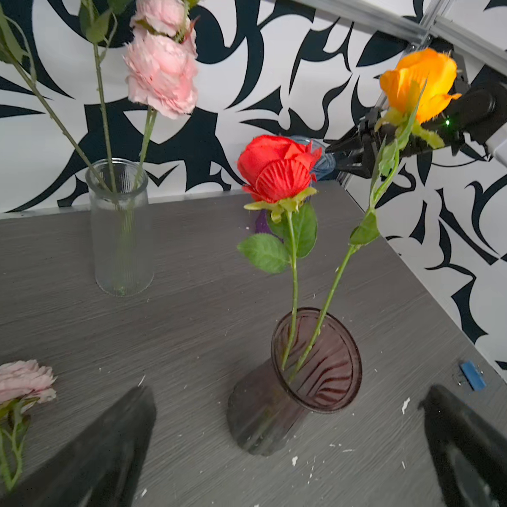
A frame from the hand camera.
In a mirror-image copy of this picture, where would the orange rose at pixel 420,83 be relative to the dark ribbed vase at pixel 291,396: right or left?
left
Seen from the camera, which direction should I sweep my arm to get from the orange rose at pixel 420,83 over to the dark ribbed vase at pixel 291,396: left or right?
left
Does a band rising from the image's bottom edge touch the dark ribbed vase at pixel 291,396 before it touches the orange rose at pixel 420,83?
yes
